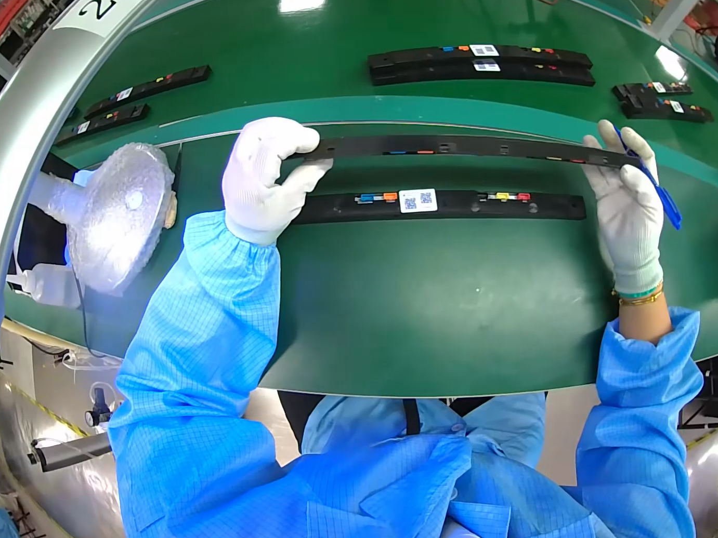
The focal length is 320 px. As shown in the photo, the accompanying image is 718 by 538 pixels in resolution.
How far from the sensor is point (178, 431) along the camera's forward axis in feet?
0.694

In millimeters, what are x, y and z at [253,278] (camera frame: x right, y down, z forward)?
(-95, 8, 277)

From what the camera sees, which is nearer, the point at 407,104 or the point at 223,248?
the point at 223,248

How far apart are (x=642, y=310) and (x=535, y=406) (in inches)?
13.34

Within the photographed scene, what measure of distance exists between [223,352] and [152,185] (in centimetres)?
22.0

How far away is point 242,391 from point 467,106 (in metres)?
0.401

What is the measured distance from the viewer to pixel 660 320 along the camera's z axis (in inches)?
8.43

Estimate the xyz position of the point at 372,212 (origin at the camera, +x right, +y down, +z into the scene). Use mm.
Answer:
(13, -56, 309)

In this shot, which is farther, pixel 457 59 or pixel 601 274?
pixel 457 59

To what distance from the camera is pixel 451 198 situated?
29.8 centimetres

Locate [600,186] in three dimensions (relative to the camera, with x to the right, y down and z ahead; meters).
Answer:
(0.248, -0.088, 0.253)

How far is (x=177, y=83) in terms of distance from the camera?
0.389 m

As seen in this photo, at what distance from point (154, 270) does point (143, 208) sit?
3.37 inches

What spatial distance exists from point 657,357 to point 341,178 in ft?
1.262

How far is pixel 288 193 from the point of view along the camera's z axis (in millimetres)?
258

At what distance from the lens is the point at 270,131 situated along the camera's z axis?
21.7cm

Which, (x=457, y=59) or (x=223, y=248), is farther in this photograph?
(x=457, y=59)

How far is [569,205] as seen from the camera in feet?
0.945

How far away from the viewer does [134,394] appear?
218 mm

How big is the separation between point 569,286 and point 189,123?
0.528 m

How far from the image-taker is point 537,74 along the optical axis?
336 mm
